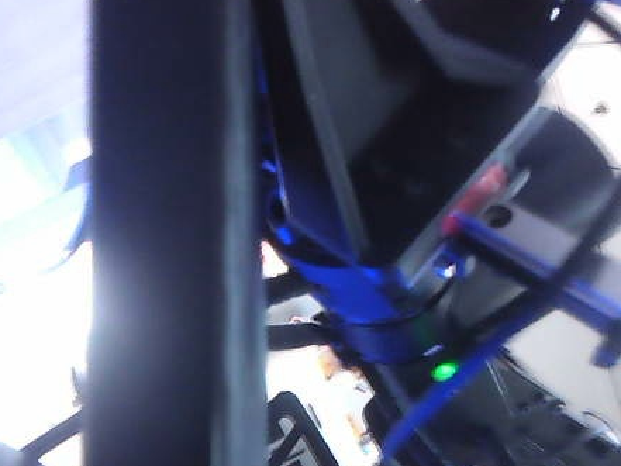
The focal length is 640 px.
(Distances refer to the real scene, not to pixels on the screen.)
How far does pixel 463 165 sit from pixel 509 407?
0.522 feet

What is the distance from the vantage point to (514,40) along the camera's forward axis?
0.182 meters

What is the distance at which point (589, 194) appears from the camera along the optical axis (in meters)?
0.233

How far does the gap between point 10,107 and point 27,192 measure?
0.134m

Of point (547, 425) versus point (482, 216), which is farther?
point (547, 425)

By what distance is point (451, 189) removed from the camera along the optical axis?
0.150 meters

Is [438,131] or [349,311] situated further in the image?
[349,311]

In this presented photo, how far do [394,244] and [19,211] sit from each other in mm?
439

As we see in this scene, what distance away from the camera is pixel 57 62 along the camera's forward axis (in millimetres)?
385

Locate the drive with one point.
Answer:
(164, 275)

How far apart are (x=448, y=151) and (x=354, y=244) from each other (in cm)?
3.2

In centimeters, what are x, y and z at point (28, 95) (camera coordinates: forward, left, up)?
(38.5, 17.0, 8.3)

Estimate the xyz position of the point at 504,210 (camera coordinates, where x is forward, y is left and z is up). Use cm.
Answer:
(16.1, -4.8, 0.5)

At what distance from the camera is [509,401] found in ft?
0.900

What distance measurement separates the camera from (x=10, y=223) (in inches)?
19.93

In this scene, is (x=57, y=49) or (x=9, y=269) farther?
(x=9, y=269)

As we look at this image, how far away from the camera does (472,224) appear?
159 millimetres

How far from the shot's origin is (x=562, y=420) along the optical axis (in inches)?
11.64
